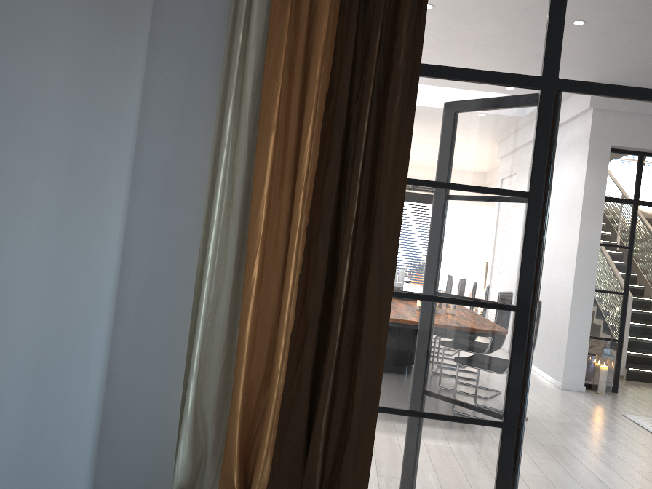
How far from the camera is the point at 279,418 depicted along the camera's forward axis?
261 centimetres

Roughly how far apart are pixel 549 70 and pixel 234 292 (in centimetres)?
171

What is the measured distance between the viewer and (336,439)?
257cm

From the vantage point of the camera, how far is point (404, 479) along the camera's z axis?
115 inches

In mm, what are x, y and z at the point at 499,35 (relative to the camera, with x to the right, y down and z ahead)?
(787, -948, 2899)

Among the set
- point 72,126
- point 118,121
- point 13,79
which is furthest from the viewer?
point 118,121

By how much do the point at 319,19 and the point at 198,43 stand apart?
531 millimetres

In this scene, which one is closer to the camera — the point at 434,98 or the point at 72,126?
the point at 72,126

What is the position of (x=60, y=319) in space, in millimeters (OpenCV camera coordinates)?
(-905, 253, 2206)

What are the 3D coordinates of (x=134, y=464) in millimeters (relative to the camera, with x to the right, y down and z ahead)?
(-803, 925, 2737)

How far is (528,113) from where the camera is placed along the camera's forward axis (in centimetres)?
290

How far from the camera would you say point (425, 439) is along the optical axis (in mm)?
2914

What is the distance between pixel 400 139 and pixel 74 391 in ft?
5.14

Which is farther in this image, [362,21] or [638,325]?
[638,325]

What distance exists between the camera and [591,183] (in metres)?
7.01

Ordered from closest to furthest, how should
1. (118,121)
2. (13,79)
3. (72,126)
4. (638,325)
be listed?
(13,79) → (72,126) → (118,121) → (638,325)

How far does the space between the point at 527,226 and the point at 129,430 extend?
1.94 metres

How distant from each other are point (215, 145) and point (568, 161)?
6008mm

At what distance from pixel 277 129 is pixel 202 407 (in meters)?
1.18

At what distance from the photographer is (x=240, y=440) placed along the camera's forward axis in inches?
102

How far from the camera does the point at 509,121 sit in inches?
114

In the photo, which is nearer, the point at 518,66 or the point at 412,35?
the point at 412,35

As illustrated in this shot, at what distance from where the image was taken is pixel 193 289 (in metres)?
2.73
